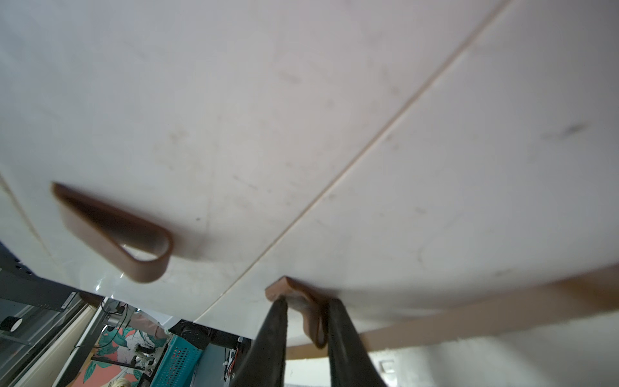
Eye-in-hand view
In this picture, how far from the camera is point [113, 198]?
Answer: approx. 6.6 centimetres
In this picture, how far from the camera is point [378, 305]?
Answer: approx. 9.3 centimetres
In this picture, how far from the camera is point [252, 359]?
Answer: approx. 6.2 centimetres
